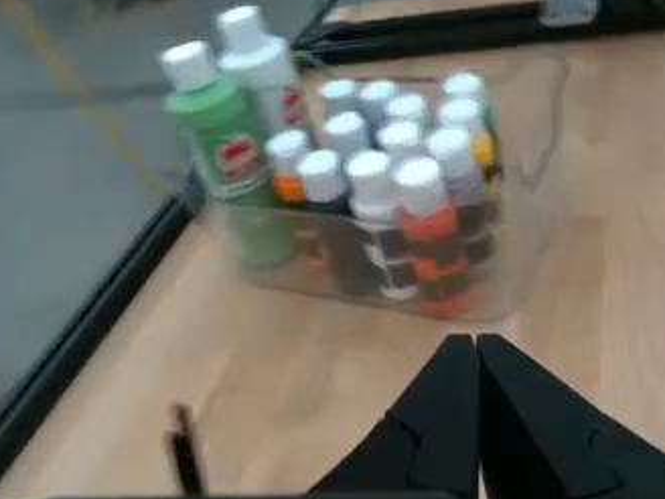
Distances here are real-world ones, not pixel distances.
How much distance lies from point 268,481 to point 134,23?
4.001 m

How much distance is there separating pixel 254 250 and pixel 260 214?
0.156 feet

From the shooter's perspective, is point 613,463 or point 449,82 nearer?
point 613,463

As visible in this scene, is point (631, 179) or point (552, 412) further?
point (631, 179)

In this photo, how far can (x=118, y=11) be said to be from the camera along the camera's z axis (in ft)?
13.790

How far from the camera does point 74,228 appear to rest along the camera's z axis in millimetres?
2318

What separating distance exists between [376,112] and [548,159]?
0.523 feet

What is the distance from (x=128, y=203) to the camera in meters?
2.337

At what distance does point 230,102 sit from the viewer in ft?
1.404

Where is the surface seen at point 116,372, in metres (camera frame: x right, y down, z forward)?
(-0.145, 0.083, 0.465)

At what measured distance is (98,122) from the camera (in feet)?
9.722

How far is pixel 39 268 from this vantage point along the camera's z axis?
2176 millimetres

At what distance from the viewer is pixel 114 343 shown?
489 millimetres

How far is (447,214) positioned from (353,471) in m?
0.312

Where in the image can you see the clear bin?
(365, 175)

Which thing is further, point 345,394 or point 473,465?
point 345,394

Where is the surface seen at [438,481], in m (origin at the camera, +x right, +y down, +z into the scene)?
(0.010, 0.021, 0.060)

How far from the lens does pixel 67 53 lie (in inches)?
149.89
